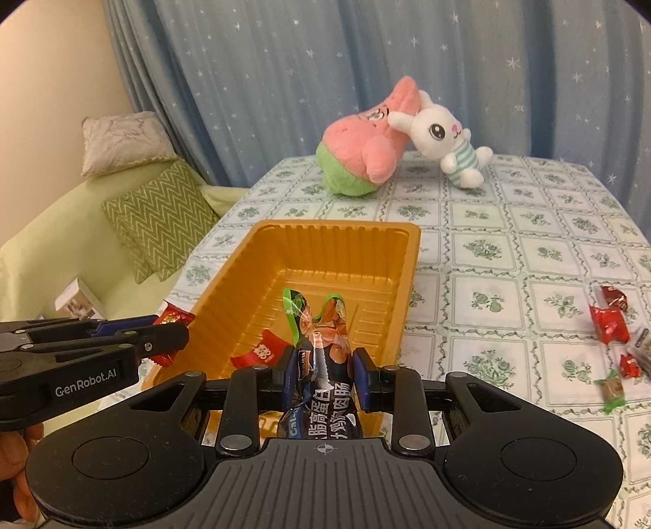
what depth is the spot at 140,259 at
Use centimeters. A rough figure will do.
106 cm
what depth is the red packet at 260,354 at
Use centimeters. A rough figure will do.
28 cm
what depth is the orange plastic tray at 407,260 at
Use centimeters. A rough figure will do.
29 cm
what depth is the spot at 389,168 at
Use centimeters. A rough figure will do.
42 cm
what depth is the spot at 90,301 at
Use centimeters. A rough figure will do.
87 cm
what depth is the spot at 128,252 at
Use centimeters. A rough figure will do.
105 cm
